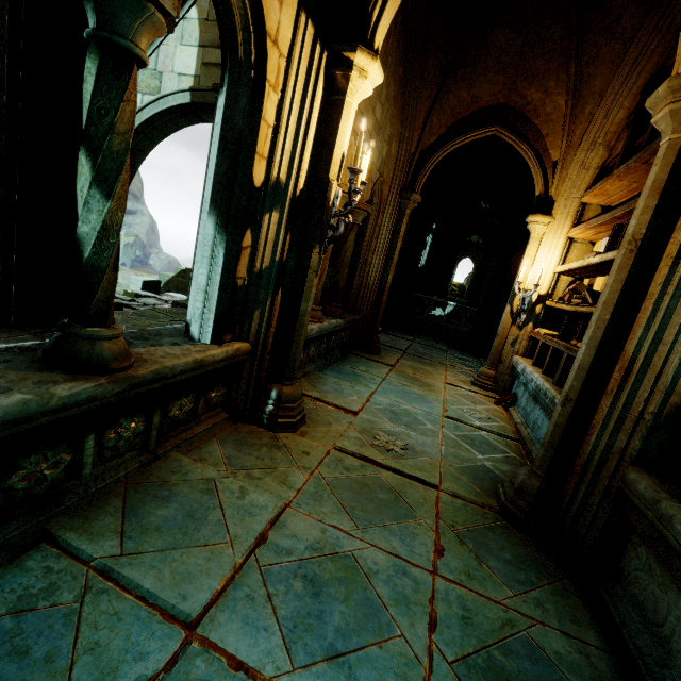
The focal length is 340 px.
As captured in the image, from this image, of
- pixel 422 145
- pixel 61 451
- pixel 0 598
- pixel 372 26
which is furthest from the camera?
pixel 422 145

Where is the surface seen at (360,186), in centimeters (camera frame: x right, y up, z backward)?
(18, 138, -306)

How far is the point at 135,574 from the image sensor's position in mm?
1585

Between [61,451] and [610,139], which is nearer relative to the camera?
[61,451]

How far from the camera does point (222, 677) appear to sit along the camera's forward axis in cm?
135

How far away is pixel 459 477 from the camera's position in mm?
3143

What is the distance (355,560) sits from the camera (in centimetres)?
201

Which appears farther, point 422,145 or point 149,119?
point 149,119

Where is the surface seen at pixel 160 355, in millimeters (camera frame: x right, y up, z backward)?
(-1172, -100, -2213)

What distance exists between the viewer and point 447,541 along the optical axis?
2342 millimetres

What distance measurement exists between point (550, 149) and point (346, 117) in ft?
15.7

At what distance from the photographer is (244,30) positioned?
218 centimetres

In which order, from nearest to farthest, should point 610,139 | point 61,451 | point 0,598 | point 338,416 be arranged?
point 0,598 → point 61,451 → point 338,416 → point 610,139

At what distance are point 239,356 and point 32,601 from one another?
180cm

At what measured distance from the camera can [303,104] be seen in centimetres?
264

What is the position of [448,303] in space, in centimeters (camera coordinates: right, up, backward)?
(616, 209, -1941)

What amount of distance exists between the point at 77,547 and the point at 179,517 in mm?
464

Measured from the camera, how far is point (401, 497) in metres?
2.69

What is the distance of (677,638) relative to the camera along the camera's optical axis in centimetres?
169

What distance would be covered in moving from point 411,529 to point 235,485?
125 cm

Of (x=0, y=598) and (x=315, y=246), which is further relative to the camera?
(x=315, y=246)

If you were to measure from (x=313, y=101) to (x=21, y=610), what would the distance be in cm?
338

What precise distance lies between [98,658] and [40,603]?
37cm
